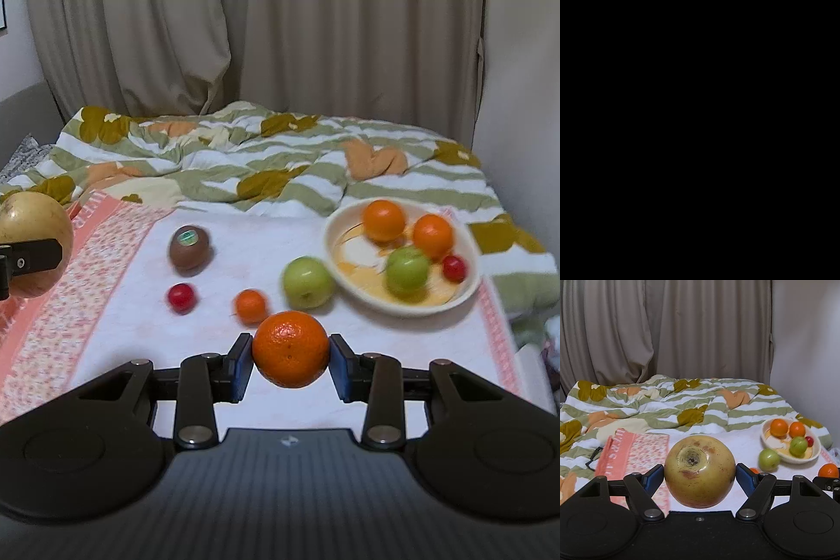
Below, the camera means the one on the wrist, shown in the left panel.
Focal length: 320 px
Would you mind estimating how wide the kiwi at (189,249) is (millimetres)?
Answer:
about 54 mm
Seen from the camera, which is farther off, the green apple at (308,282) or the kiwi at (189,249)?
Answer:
the kiwi
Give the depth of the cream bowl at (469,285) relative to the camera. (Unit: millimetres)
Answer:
about 323 mm
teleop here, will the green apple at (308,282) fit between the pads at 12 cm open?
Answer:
yes
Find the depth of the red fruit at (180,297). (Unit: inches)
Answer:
about 13 in
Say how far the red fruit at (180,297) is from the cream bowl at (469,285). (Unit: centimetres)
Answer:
about 32 cm
